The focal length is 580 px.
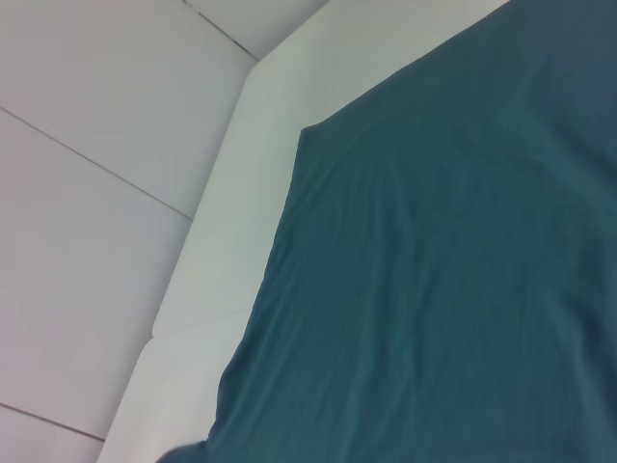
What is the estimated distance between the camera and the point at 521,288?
15.64 inches

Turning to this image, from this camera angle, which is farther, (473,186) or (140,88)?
(140,88)

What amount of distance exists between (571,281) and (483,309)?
65mm

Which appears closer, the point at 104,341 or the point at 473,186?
the point at 473,186

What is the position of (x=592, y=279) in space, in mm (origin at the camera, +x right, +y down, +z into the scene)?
(169, 27, 359)

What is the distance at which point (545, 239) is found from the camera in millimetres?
402

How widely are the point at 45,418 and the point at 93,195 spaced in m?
0.333

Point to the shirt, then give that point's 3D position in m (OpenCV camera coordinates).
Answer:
(433, 269), at (0.096, 0.029, 0.474)

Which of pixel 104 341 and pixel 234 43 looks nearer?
pixel 104 341

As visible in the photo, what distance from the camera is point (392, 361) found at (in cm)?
45.7

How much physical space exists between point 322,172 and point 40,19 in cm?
56.1

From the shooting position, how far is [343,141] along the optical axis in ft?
2.305

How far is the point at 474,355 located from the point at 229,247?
49.0cm

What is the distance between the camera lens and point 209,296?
0.797 metres

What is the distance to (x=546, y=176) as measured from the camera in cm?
43.0

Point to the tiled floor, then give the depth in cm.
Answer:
[87, 193], 91.5 cm

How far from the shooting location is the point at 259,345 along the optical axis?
62.1cm

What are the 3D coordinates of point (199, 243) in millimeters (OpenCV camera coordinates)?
(-184, 15, 930)

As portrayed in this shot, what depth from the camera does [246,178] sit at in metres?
0.907
